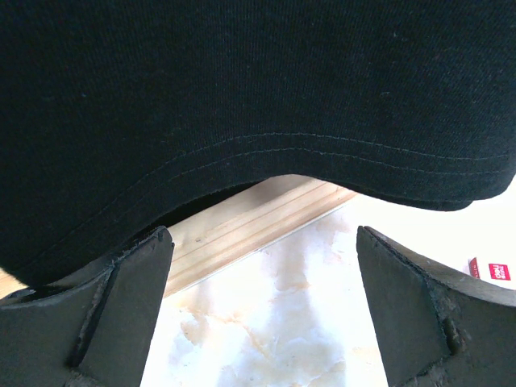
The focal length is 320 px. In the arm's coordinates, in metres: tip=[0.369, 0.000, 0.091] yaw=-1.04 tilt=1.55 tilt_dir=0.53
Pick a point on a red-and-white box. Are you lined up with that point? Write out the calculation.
Red-and-white box: at (497, 273)
Spot straight below the gripper: (279, 296)
Offset right in the image: about 0.133 m
Offset up in the image: about 0.004 m
Image right, in the arm's axes = (cos(yaw), sin(yaw)) = (cos(-1.04), sin(-1.04)) = (0.506, -0.862)
Image up, in the arm's axes = (-sin(yaw), cos(yaw)) = (0.862, 0.506)
Move = offset right * image right + offset up * image up = 0.133 * (0.506, -0.862) + 0.004 * (0.862, 0.506) = (0.071, -0.113) m
New position = tip + move = (0.369, 0.000) + (0.071, -0.113) = (0.440, -0.113) m
Distance to move = sqrt(0.071^2 + (-0.113)^2) = 0.133 m
Lined up (within 0.02 m)? 0.133 >= 0.02, so no
